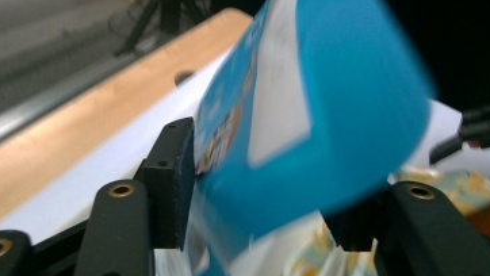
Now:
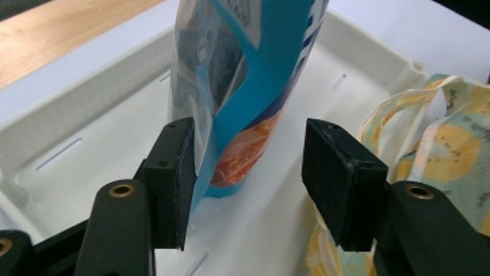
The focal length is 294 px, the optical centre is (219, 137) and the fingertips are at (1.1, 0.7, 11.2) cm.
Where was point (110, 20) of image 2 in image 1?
[110, 125]
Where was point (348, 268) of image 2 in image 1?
out of view
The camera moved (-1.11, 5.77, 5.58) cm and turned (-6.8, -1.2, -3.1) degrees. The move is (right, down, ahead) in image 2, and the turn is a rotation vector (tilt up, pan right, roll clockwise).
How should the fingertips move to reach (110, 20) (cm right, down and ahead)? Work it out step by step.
Same point in image 1: (110, 125)
Lens distortion: small
With the camera's turn undone = (110, 125) rotated by (6.8, 1.2, 3.1) degrees = (117, 84)
Disparity in y = 84 - 20 = 64 px
Pixels from centre = 84 - 137 = -53 px
Depth = (focal length · move down - pixels from centre · move ahead) / disparity = (294 · 5.77 - (-53) · 5.58) / 64 = (1696.38 - (-295.74)) / 64 = 1992.12 / 64 = 31.1 cm
Right of the camera = (x - centre x) · depth / focal length = (110 - 219) · 31.1 / 294 = -11.5 cm
Down from the camera = (y - centre y) · depth / focal length = (20 - 137) · 31.1 / 294 = -12.4 cm
Offset = (right, down, depth) - fingertips = (-11.5, -12.4, 31.1) - (1.1, 0.7, 11.2) = (-12.6, -13.1, 19.9) cm
If I closed now, would that point be between the fingertips? no
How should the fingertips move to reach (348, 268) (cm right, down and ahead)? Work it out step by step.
Same point in image 1: out of view, so can't triangulate
Estimated depth ≈ 15.1 cm
Right of the camera = (x - centre x) · depth / focal length = (348 - 219) · 15.1 / 294 = 6.6 cm
Down from the camera = (y - centre y) · depth / focal length = (268 - 137) · 15.1 / 294 = 6.7 cm
Offset = (right, down, depth) - fingertips = (6.6, 6.7, 15.1) - (1.1, 0.7, 11.2) = (5.5, 6.0, 3.9) cm
If I closed now, would that point be between the fingertips? no
